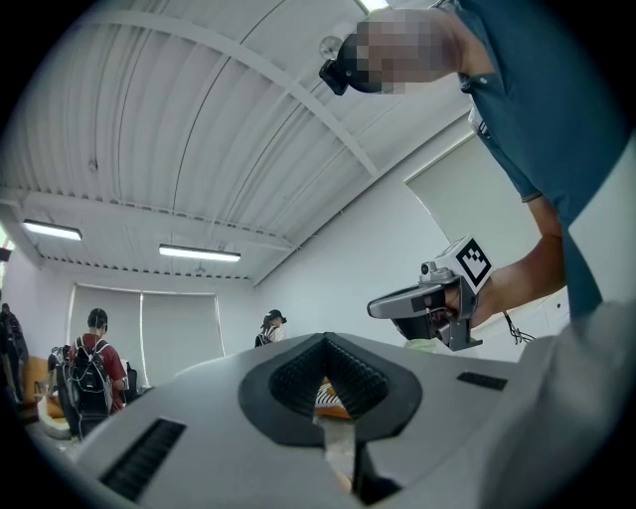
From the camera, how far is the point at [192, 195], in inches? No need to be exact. 54 in.
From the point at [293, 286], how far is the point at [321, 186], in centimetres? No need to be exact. 192 cm.
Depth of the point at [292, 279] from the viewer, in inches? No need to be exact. 116 in.
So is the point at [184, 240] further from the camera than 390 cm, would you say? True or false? False.
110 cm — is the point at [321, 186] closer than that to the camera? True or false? False.
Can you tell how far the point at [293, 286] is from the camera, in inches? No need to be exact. 115 in.
